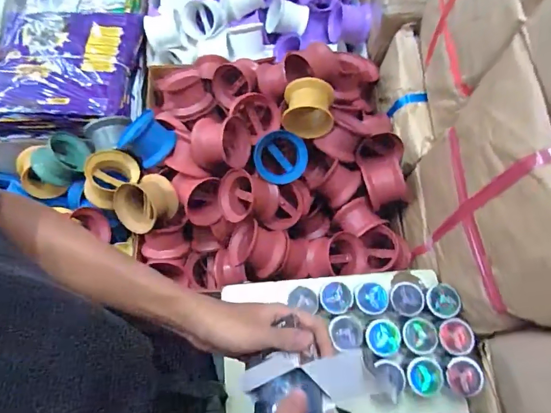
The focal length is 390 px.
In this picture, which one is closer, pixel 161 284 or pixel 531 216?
pixel 161 284

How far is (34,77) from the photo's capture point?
99.2cm

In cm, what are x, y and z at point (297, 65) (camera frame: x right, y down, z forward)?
(5.1, -32.3, 89.5)

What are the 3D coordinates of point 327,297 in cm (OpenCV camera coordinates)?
(8.6, 15.0, 64.7)

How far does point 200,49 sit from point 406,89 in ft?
1.966

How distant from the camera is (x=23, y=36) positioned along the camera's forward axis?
1.074 metres

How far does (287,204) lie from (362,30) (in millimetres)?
591

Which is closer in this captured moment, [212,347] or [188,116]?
[212,347]

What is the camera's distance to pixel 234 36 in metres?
1.090

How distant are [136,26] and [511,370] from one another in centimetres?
116.7

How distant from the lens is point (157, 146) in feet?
2.788

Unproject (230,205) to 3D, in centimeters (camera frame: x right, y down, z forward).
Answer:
(-9.7, -0.2, 83.5)

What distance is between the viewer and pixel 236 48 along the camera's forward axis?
3.689ft

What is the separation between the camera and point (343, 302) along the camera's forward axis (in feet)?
2.106

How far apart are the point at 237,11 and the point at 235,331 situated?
1049 mm

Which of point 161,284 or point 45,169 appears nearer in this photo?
point 161,284

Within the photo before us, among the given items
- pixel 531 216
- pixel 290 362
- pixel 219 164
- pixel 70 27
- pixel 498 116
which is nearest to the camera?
pixel 290 362

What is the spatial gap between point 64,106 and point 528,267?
0.996m

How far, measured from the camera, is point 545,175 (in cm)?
45.7

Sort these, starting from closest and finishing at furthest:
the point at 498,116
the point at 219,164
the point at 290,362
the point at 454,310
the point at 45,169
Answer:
the point at 290,362, the point at 498,116, the point at 454,310, the point at 219,164, the point at 45,169

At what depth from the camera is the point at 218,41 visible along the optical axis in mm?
1124

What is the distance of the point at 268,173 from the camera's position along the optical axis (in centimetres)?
83.3

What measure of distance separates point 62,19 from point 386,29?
2.880 ft
